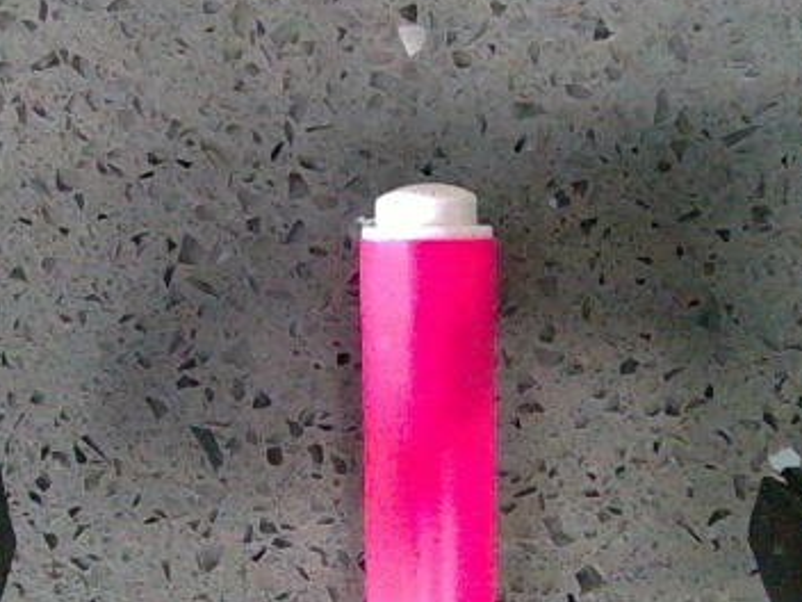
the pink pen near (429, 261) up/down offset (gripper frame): up: 2.3 centimeters
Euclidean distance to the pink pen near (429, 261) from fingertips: 2.7 centimeters
